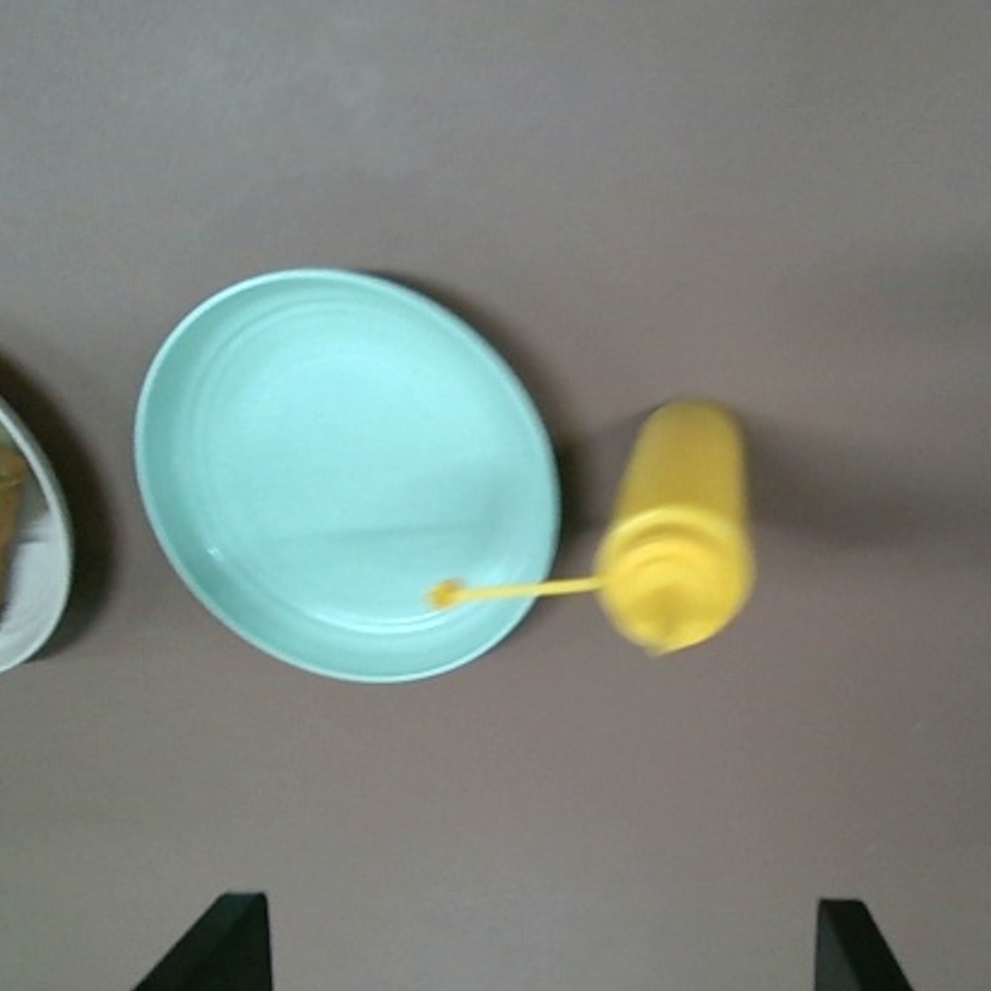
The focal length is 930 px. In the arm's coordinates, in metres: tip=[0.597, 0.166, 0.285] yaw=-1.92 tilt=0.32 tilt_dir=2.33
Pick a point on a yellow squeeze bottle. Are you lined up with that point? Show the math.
Yellow squeeze bottle: at (669, 583)
Going straight down, the gripper lands at: (638, 605)
Error right in the picture ≈ 0.009 m
Error up in the picture ≈ 0.008 m
Picture right, in the arm's axes = (cos(yaw), sin(yaw)) = (cos(-1.92), sin(-1.92)) = (-0.342, -0.940)
Picture up, in the arm's axes = (-sin(yaw), cos(yaw)) = (0.940, -0.342)
Move = error right × picture right + error up × picture up = 0.009 × (-0.342, -0.940) + 0.008 × (0.940, -0.342) = (0.004, -0.011) m
Goal = tip + move = (0.597, 0.166) + (0.004, -0.011) = (0.601, 0.155) m
Distance to move = √(0.004² + (-0.011)²) = 0.012 m
Lined up (within 0.02 m)? 0.012 < 0.02, so yes
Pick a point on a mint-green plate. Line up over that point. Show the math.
Mint-green plate: at (345, 455)
Going straight down, the gripper lands at: (638, 605)
Error right in the picture ≈ -0.156 m
Error up in the picture ≈ 0.004 m
Picture right, in the arm's axes = (cos(yaw), sin(yaw)) = (cos(-1.92), sin(-1.92)) = (-0.342, -0.940)
Picture up, in the arm's axes = (-sin(yaw), cos(yaw)) = (0.940, -0.342)
Move = error right × picture right + error up × picture up = -0.156 × (-0.342, -0.940) + 0.004 × (0.940, -0.342) = (0.057, 0.145) m
Goal = tip + move = (0.597, 0.166) + (0.057, 0.145) = (0.654, 0.311) m
Distance to move = √(0.057² + 0.145²) = 0.156 m
Lined up already (within 0.02 m)? 0.156 ≥ 0.02, so no
